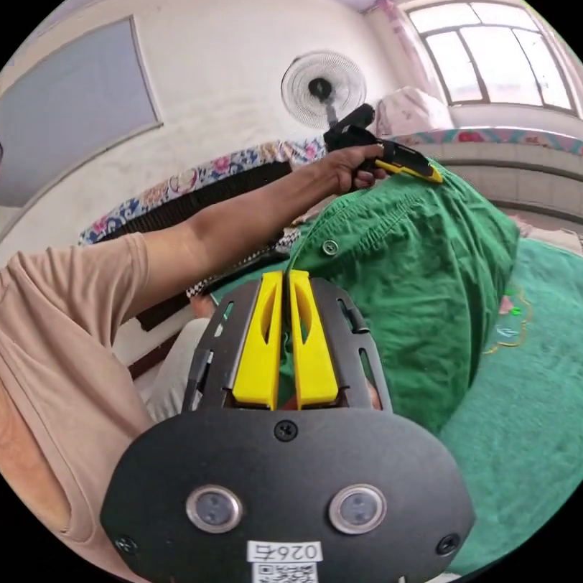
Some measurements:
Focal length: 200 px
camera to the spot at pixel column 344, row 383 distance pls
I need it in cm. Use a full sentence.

Seen from the camera, the spot at pixel column 344, row 383 lies at a depth of 6.4 cm.

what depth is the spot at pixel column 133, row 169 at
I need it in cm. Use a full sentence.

From the viewpoint of this photo, the spot at pixel column 133, row 169 is 97.8 cm away.

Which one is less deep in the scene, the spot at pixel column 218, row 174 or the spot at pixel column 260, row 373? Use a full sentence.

Comparing how far the spot at pixel column 218, row 174 and the spot at pixel column 260, row 373 are from the camera, the nearer is the spot at pixel column 260, row 373.

